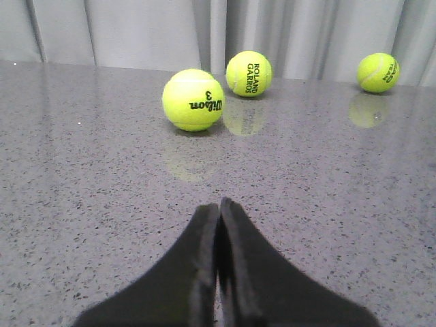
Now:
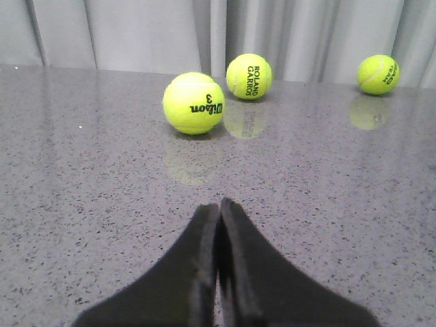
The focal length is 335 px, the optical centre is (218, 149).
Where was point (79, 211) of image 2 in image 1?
[77, 207]
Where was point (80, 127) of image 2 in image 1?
[79, 123]
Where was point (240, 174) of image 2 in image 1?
[240, 171]
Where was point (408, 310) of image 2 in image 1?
[407, 307]
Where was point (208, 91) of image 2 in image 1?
[207, 88]
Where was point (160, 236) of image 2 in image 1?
[159, 232]
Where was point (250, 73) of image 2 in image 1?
[250, 71]
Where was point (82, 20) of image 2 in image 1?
[81, 16]
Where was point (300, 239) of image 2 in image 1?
[299, 235]
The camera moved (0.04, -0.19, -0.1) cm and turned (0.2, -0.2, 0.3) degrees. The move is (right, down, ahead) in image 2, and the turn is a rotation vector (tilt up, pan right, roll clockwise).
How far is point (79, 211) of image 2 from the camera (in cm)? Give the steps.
Match in image 1: (77, 207)
Lens distortion: small
Corrected for the turn = (77, 207) rotated by (-0.2, 0.2, -0.3) degrees = (79, 209)
Shift in y = 209 - 211 = -2 px, too small to triangulate
Depth by eye ~ 24.3 cm
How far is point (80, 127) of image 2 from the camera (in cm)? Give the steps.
Match in image 1: (79, 123)
Lens distortion: small
Corrected for the turn = (79, 123) rotated by (-0.2, 0.2, -0.3) degrees = (80, 125)
Shift in y = 125 - 127 = -2 px, too small to triangulate
Depth by eye ~ 38.1 cm
